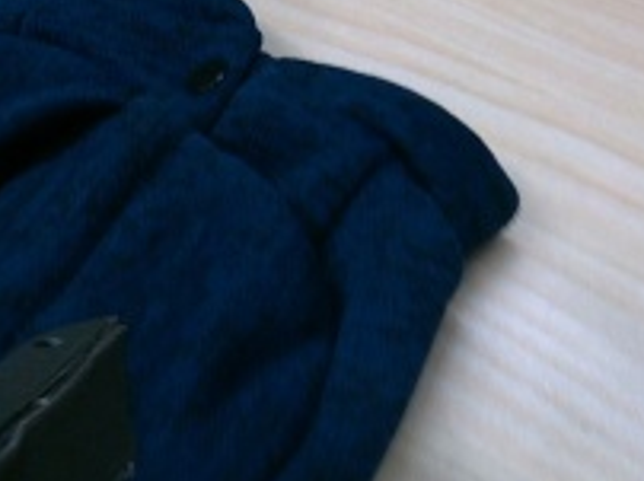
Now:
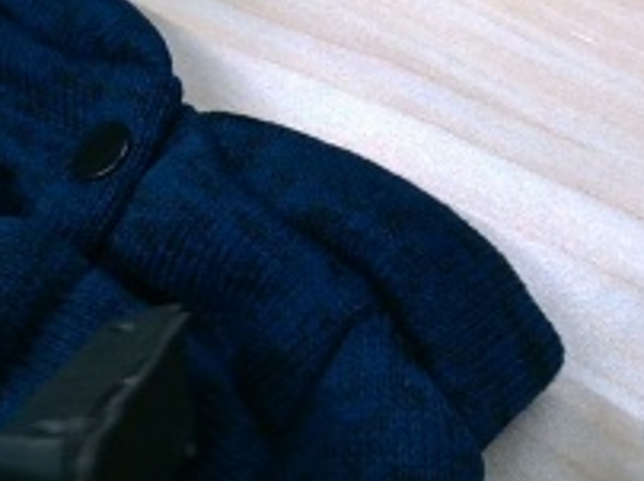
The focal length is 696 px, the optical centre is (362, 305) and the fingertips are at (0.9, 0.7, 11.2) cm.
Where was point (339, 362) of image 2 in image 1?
[369, 185]
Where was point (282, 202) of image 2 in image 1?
[333, 100]
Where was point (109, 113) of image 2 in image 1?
[213, 51]
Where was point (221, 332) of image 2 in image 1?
[289, 174]
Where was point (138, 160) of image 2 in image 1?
[232, 81]
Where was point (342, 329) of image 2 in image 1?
[371, 166]
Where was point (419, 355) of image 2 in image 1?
[422, 181]
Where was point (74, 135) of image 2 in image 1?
[187, 68]
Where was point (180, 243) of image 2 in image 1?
[262, 123]
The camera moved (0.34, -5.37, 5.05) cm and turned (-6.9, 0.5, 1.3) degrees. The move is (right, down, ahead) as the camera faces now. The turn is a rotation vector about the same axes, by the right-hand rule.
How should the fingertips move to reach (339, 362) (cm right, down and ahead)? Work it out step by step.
Same point in image 1: (369, 185)
Lens distortion: small
Corrected for the turn = (369, 185) rotated by (6.9, -0.5, -1.3) degrees = (359, 96)
Shift in y = 96 - 362 = -266 px
Pixels from centre = 96 - 305 = -209 px
Depth = (focal length * move down - pixels from centre * move ahead) / shift = (696 * (-5.37) - (-209) * 5.05) / (-266) = (-3737.52 - (-1055.45)) / (-266) = -2682.07 / (-266) = 10.1 cm
Right of the camera = (x - centre x) * depth / focal length = (339 - 362) * 10.1 / 696 = -0.3 cm
Down from the camera = (y - centre y) * depth / focal length = (362 - 305) * 10.1 / 696 = 0.8 cm
Offset = (right, down, depth) - fingertips = (-0.3, 0.8, 10.1) - (0.9, 0.7, 11.2) = (-1.2, 0.1, -1.1) cm
Between the fingers? yes
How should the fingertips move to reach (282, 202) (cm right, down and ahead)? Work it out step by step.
Same point in image 1: (333, 100)
Lens distortion: small
Corrected for the turn = (333, 100) rotated by (6.9, -0.5, -1.3) degrees = (320, 6)
Shift in y = 6 - 202 = -196 px
Pixels from centre = 6 - 305 = -299 px
Depth = (focal length * move down - pixels from centre * move ahead) / shift = (696 * (-5.37) - (-299) * 5.05) / (-196) = (-3737.52 - (-1509.95)) / (-196) = -2227.57 / (-196) = 11.4 cm
Right of the camera = (x - centre x) * depth / focal length = (282 - 362) * 11.4 / 696 = -1.3 cm
Down from the camera = (y - centre y) * depth / focal length = (202 - 305) * 11.4 / 696 = -1.7 cm
Offset = (right, down, depth) - fingertips = (-1.3, -1.7, 11.4) - (0.9, 0.7, 11.2) = (-2.2, -2.4, 0.2) cm
Between the fingers? no
